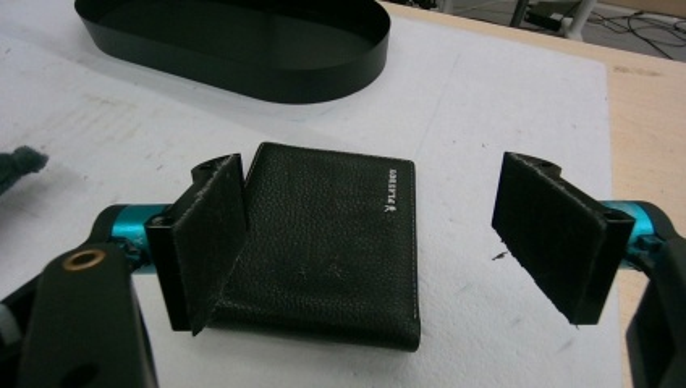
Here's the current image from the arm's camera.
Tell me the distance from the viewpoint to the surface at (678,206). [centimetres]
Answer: 22.1 centimetres
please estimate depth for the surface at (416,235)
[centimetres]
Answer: 19.7 centimetres
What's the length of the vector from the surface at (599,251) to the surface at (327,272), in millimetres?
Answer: 113 millimetres
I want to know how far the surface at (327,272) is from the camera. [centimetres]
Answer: 16.5 centimetres
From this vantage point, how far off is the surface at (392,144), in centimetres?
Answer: 24.3 centimetres
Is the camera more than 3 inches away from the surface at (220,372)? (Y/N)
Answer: Y
